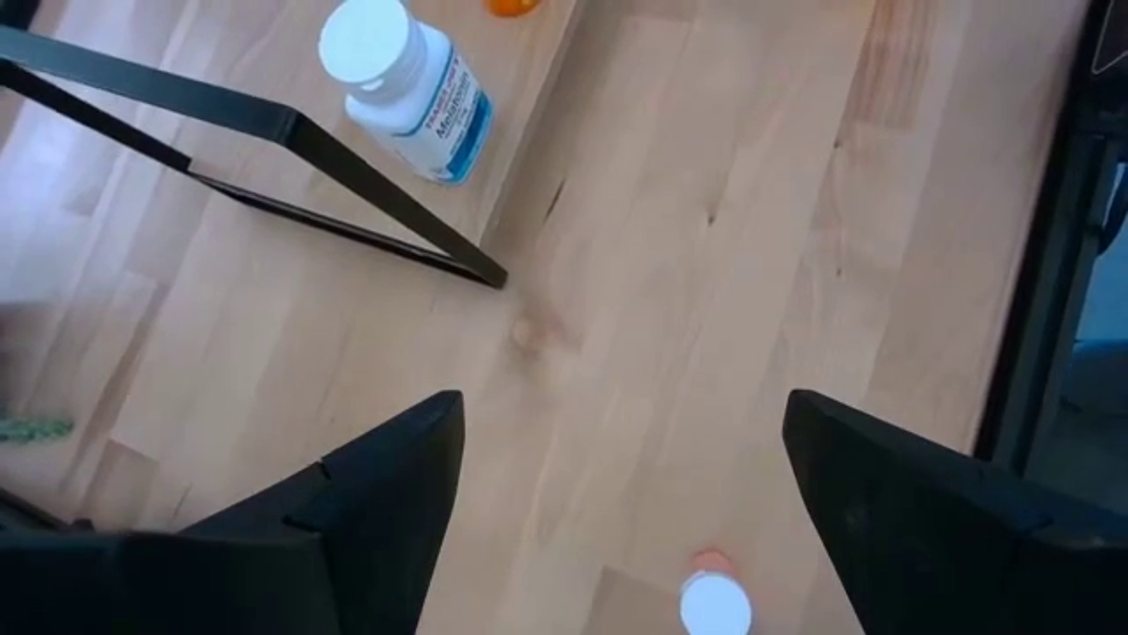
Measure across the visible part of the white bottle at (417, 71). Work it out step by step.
Actual size ≈ 5.2 cm
Endpoints: (370, 135), (444, 36)
Size in pixels = √((444 - 370)² + (135 - 36)²) = 124 px
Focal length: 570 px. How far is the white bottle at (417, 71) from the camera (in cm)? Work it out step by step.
Distance from the camera = focal length × actual size / size in pixels = 570 × 5.2 / 124 = 23.9 cm
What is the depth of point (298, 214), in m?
0.33
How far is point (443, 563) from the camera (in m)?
0.31
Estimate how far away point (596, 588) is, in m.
0.29
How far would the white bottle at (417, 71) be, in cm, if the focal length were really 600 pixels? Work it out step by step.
Distance from the camera = focal length × actual size / size in pixels = 600 × 5.2 / 124 = 25.2 cm
